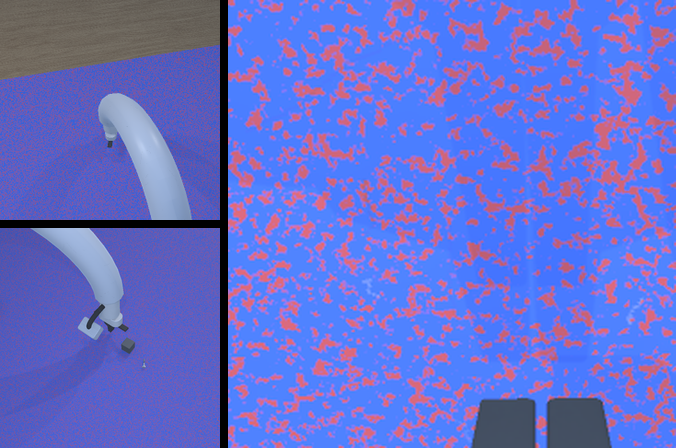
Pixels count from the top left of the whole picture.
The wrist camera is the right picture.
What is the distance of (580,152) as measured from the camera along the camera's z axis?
0.105 metres

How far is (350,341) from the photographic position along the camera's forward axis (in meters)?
0.118

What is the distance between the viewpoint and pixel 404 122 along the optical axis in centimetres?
10.5

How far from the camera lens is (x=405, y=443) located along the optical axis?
12.4cm

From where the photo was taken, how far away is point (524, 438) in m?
0.095

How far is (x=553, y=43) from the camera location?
10.0 centimetres
